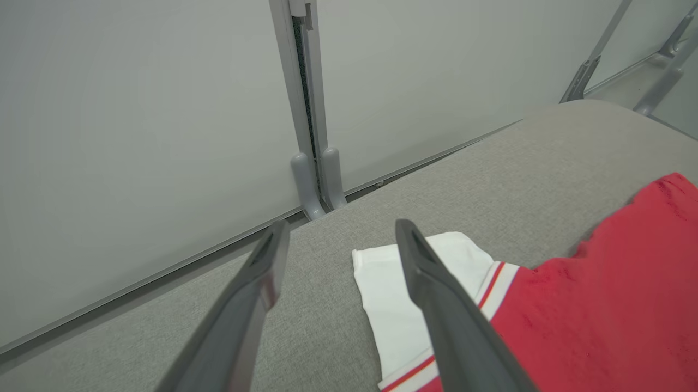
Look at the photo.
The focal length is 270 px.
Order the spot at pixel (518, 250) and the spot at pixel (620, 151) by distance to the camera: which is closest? the spot at pixel (518, 250)
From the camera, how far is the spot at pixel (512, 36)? approximately 59.9 cm
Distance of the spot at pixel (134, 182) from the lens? approximately 40.8 cm
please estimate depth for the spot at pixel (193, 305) approximately 24.6 cm
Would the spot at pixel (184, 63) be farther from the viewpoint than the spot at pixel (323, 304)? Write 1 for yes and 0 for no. 1
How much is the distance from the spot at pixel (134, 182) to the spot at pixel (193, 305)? approximately 28.4 cm
